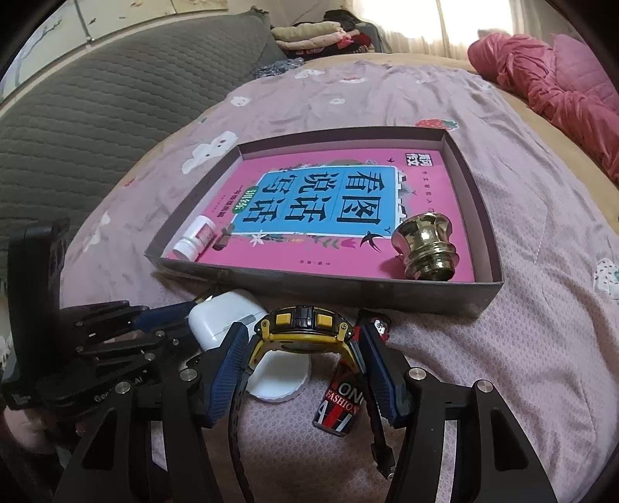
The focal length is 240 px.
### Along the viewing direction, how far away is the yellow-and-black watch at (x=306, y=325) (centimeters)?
10.5 cm.

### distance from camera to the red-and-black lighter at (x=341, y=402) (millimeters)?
122 mm.

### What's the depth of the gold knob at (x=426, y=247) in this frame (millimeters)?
126 mm.

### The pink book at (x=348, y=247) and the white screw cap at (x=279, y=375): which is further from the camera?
The pink book.

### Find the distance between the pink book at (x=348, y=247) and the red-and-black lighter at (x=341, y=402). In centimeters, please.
11.4 cm.

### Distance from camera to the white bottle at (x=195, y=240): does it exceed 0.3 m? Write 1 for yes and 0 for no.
0

